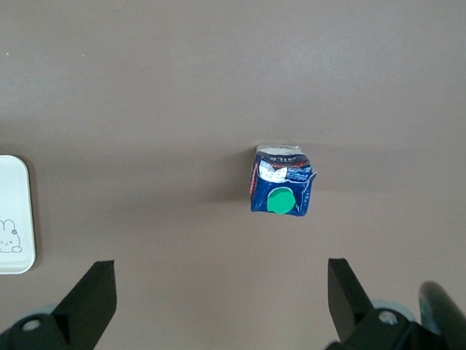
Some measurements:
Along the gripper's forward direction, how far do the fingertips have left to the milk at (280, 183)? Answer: 262 millimetres
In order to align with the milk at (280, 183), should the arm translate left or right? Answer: Right
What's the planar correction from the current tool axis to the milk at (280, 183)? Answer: Right 55 millimetres and down 29 millimetres
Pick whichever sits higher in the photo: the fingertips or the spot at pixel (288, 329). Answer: The fingertips
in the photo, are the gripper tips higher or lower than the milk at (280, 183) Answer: Lower
